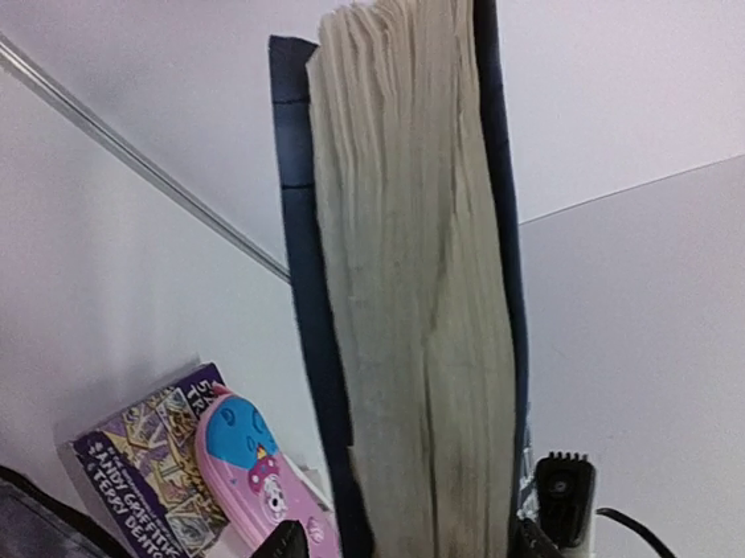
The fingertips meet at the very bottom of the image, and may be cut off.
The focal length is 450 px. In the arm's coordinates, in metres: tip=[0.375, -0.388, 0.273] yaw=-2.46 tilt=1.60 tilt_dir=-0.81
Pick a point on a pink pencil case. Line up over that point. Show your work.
Pink pencil case: pixel (254, 483)
Where the gripper would land: left of the image
Gap right in the image ≈ 0.123 m
Gap up in the image ≈ 0.202 m
Image right, in the arm's axes = (cos(yaw), sin(yaw)) = (cos(-2.46), sin(-2.46)) = (-0.777, -0.630)
Image up, in the arm's axes = (-sin(yaw), cos(yaw)) = (0.630, -0.777)
Move = gap right · image right + gap up · image up = 0.123 · (-0.777, -0.630) + 0.202 · (0.630, -0.777) = (0.032, -0.234) m
Target = tip + move = (0.375, -0.388) + (0.032, -0.234) = (0.407, -0.622) m
Distance to move = √(0.032² + (-0.234)²) = 0.236 m
Lined up already (within 0.02 m)? 0.236 ≥ 0.02, so no
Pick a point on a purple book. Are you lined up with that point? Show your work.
Purple book: pixel (136, 459)
Where the gripper would land: left of the image
Gap right in the image ≈ 0.043 m
Gap up in the image ≈ 0.148 m
Image right, in the arm's axes = (cos(yaw), sin(yaw)) = (cos(-2.46), sin(-2.46)) = (-0.777, -0.630)
Image up, in the arm's axes = (-sin(yaw), cos(yaw)) = (0.630, -0.777)
Move = gap right · image right + gap up · image up = 0.043 · (-0.777, -0.630) + 0.148 · (0.630, -0.777) = (0.060, -0.142) m
Target = tip + move = (0.375, -0.388) + (0.060, -0.142) = (0.435, -0.530) m
Distance to move = √(0.060² + (-0.142)²) = 0.154 m
Lined up (within 0.02 m)? 0.154 ≥ 0.02, so no
